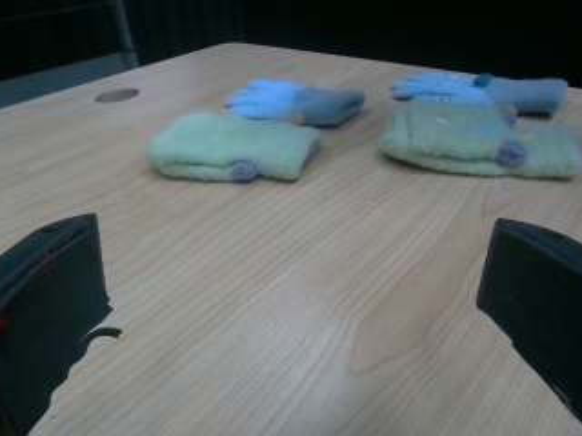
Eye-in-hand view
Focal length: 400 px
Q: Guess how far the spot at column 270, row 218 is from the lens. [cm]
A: 22.5 cm
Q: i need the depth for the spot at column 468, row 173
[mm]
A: 259 mm
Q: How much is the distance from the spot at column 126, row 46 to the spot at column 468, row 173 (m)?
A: 1.615 m
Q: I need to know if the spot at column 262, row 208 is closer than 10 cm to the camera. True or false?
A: False
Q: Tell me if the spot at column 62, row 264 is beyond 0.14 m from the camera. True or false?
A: False
